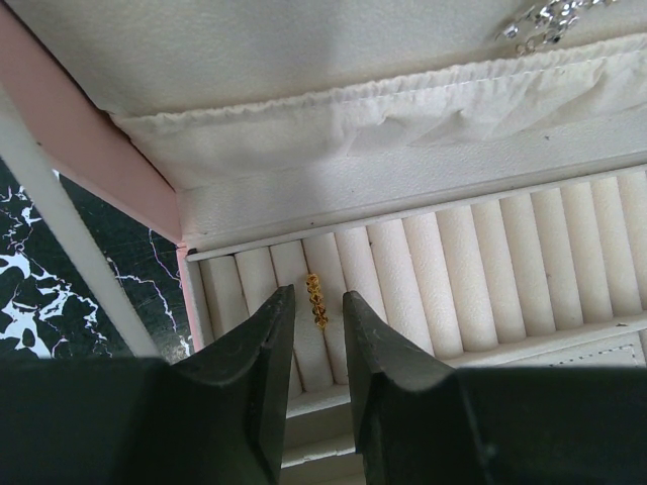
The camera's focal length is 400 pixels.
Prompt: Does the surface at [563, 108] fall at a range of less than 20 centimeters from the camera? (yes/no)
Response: Yes

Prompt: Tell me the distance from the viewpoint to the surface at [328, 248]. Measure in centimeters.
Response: 15.5 centimeters

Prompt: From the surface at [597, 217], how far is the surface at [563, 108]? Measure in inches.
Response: 2.6 inches

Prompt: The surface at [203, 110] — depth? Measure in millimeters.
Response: 91 millimeters

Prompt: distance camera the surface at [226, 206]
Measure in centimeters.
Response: 13.8 centimeters

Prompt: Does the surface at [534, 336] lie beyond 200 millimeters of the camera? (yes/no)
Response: No

